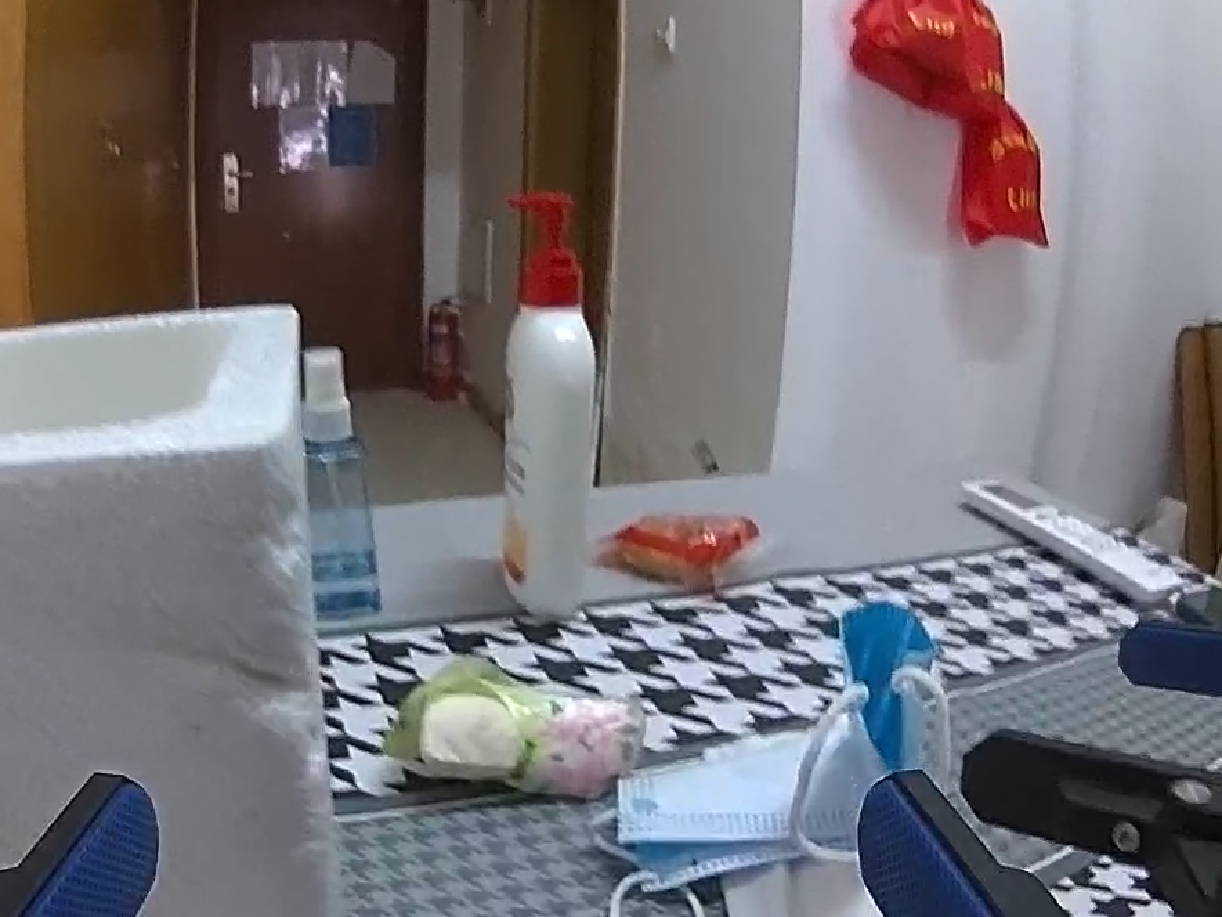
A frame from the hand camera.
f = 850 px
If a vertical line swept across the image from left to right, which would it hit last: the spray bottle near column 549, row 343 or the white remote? the white remote
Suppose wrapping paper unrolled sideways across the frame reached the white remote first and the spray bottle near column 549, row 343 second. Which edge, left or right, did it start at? right
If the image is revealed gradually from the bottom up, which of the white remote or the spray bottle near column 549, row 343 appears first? the white remote
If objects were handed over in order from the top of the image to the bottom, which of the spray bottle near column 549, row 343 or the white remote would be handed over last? the white remote
